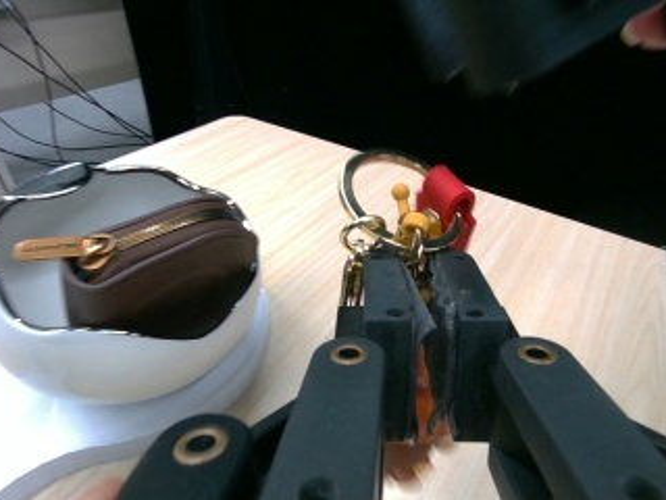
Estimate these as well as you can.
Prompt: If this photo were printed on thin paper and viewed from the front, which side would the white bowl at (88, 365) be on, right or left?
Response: left

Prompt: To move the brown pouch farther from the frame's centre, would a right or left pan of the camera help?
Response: right

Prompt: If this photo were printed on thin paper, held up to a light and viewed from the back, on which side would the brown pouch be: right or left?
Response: right

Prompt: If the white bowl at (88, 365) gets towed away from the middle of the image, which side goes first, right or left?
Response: left

